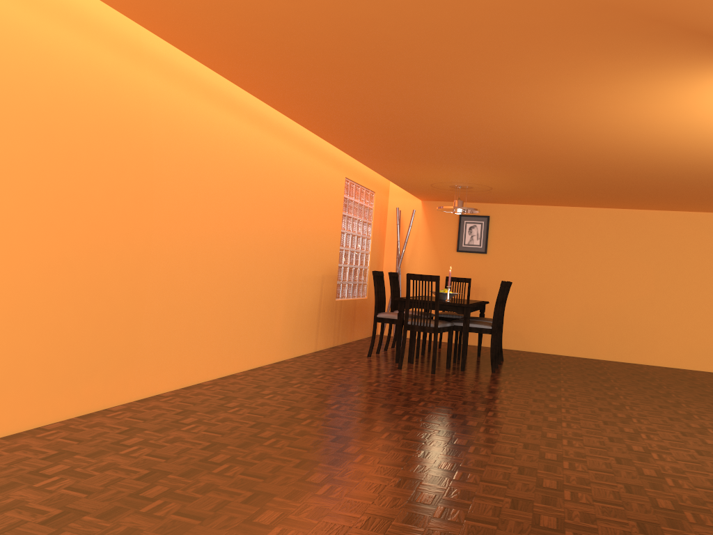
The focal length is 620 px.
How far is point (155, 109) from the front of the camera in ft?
10.8

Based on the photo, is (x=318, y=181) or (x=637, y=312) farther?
(x=637, y=312)

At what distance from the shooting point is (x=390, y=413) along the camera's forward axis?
3.50 metres

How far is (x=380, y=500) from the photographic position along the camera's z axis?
2155 millimetres

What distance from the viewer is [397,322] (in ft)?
17.9

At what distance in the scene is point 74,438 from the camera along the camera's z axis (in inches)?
102

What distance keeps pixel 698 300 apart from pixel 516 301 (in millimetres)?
1917

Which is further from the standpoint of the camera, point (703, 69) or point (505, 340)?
point (505, 340)

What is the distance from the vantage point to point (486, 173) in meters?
5.36

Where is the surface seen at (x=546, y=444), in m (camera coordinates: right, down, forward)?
(0.95, 0.88, 3.10)

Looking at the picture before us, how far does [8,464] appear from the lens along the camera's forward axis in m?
2.21

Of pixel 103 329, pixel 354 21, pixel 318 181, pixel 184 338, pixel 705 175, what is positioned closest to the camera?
pixel 354 21

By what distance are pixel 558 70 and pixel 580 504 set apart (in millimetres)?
1753

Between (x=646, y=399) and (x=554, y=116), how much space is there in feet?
8.04

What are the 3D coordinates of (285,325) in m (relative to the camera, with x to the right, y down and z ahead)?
(-0.59, 0.48, 5.09)

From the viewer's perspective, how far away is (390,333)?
6244 millimetres

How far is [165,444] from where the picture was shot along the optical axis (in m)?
2.59

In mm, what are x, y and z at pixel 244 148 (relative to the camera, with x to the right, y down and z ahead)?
(-766, -819, 4233)

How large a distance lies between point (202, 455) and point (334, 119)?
2199 millimetres

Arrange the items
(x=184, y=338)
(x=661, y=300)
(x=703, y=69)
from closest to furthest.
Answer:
(x=703, y=69), (x=184, y=338), (x=661, y=300)

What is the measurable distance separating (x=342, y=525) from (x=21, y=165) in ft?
6.20

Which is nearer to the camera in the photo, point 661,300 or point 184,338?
point 184,338

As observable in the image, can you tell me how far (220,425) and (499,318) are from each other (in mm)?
3594
